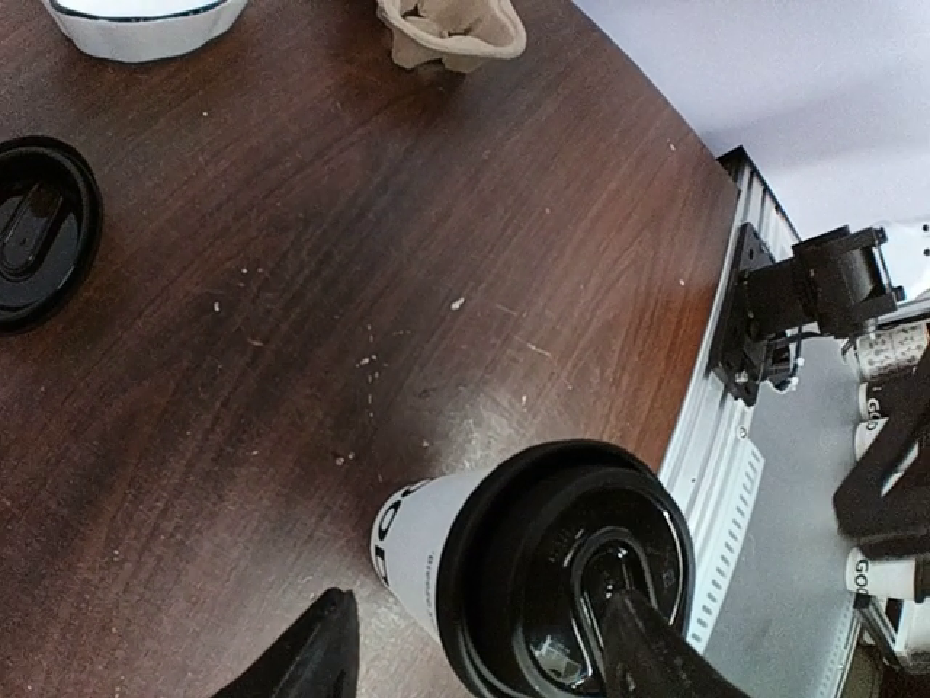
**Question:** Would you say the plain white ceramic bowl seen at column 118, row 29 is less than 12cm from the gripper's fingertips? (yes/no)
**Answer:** No.

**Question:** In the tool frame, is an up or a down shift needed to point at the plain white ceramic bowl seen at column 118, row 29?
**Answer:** Up.

